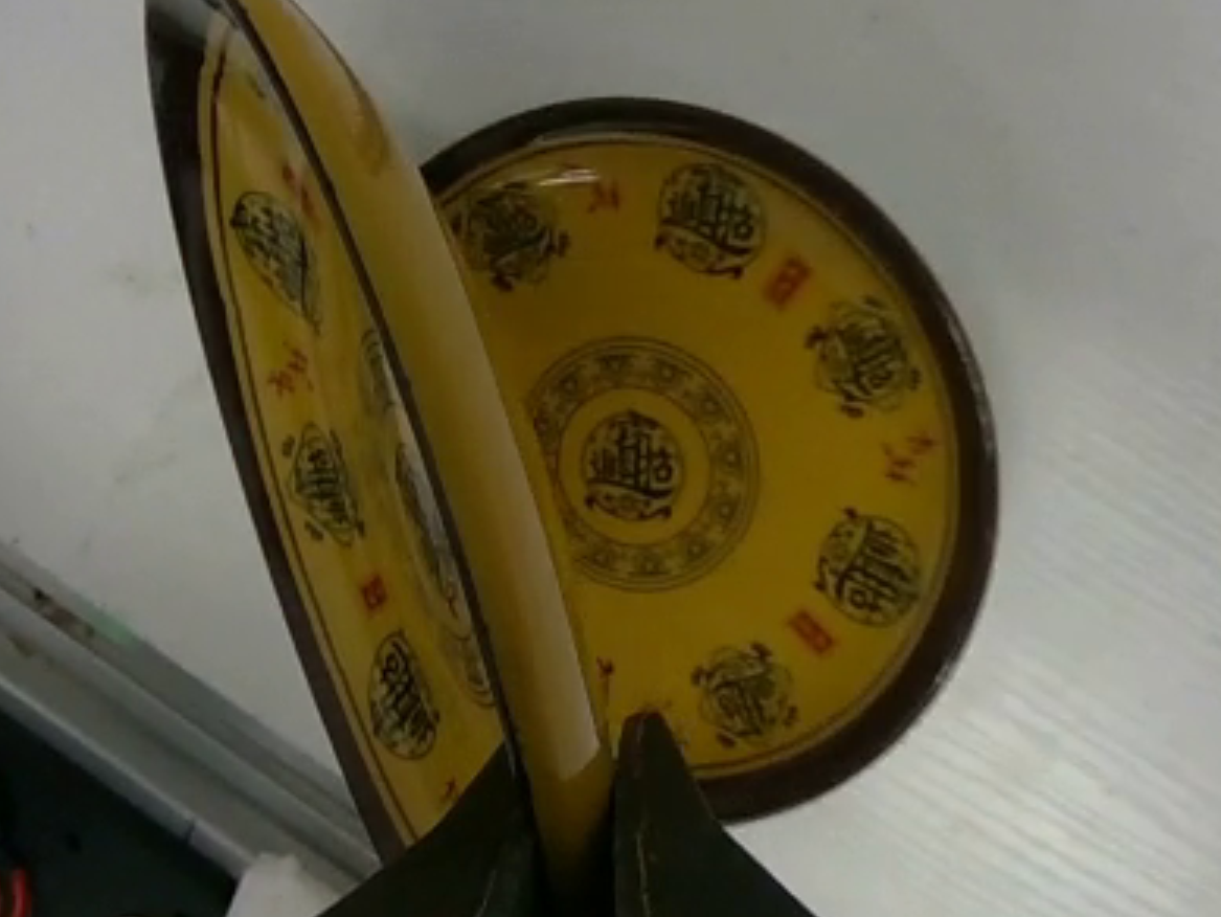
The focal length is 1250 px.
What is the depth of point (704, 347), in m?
0.246
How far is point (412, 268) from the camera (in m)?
0.114
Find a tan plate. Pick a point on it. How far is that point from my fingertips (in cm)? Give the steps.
Where the fingertips would meet: pixel (596, 738), depth ≈ 14.9 cm
Tan plate: pixel (736, 365), depth ≈ 24.6 cm
Ahead = object depth - fingertip depth = 24.6 - 14.9 = 9.7 cm
Right of the fingertips ≈ 2.4 cm
Down from the fingertips ≈ -6.1 cm
Straight-line distance = √(ahead² + right² + down²) = √(9.7² + 2.4² + (-6.1)²) = 11.7 cm
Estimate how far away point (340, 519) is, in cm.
20.4
